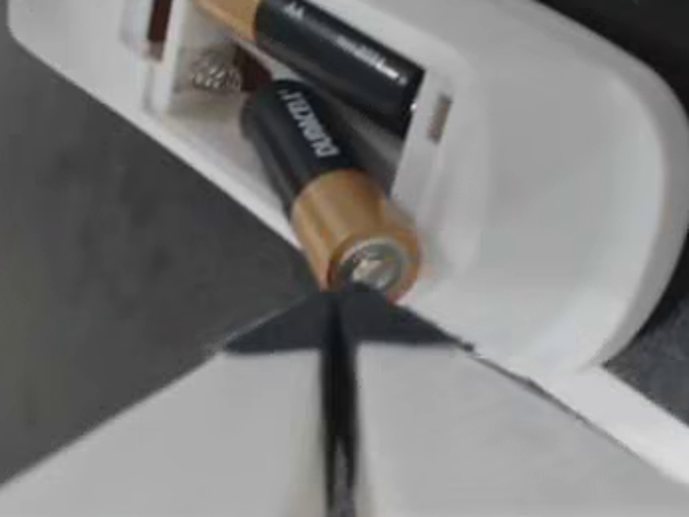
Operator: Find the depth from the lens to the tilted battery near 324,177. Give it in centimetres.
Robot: 17.3 cm.
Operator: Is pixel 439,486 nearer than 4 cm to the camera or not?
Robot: No.
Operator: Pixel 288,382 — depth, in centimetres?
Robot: 9.3 cm.
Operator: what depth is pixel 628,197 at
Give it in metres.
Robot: 0.161 m.
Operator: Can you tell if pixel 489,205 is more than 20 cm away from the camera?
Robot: No.
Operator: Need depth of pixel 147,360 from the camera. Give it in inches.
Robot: 10.5 in.
